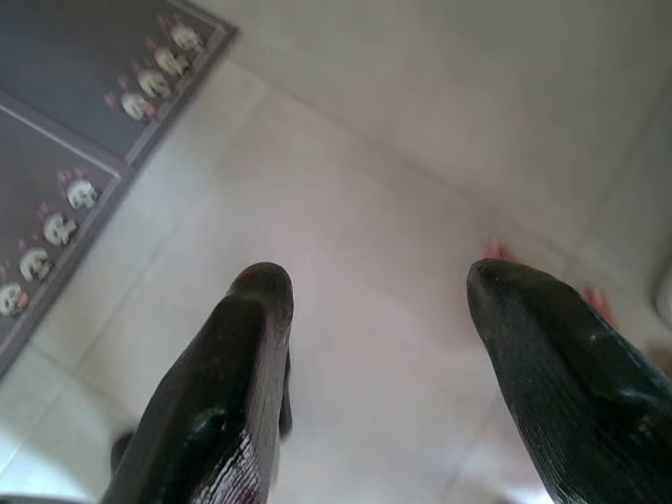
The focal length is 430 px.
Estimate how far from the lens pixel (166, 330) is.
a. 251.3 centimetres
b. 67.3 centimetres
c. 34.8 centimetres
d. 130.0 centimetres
b
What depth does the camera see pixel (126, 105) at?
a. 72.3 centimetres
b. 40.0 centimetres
a
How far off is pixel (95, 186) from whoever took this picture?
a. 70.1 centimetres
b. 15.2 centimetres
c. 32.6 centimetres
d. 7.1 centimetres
a
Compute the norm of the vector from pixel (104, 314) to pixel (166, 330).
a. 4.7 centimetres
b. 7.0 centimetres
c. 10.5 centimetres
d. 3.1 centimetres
c
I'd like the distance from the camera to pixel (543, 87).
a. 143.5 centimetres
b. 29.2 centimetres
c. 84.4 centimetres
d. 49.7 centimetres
c
